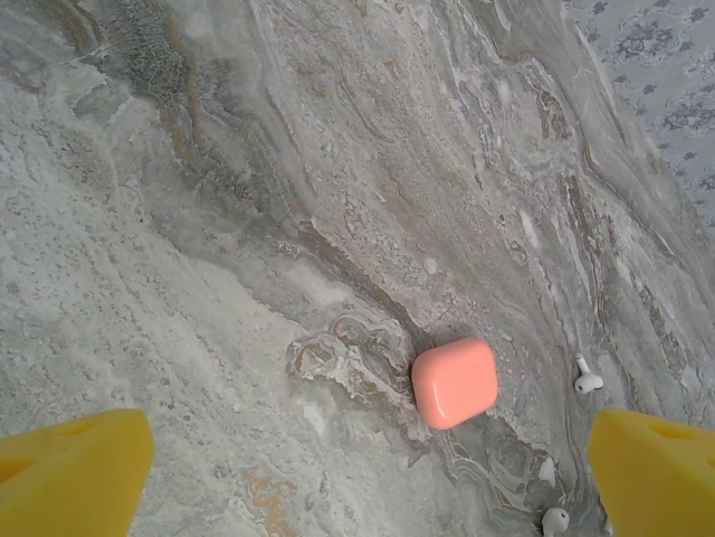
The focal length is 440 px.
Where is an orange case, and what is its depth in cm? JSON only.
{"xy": [455, 383], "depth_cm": 24.4}
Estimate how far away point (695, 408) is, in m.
0.484
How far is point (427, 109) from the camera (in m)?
0.291
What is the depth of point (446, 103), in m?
0.303
